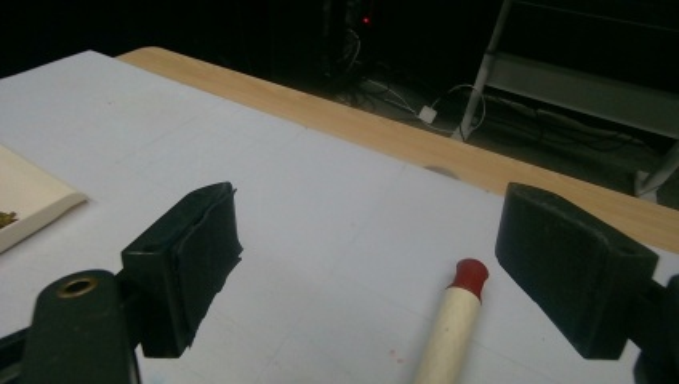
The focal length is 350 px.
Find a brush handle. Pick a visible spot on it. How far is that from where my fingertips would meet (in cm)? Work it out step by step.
Where the fingertips would meet: at (366, 212), depth ~ 11.2 cm
Brush handle: at (454, 325), depth ~ 20.2 cm
Forward = object depth - fingertip depth = 20.2 - 11.2 = 9.0 cm
Right of the fingertips ~ 5.8 cm
Down from the fingertips ~ 7.2 cm
Total distance = sqrt(forward**2 + right**2 + down**2) = sqrt(9.0**2 + 5.8**2 + 7.2**2) = 12.9 cm
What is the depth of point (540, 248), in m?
0.080
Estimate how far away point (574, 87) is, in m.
1.339
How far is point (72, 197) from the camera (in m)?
0.277
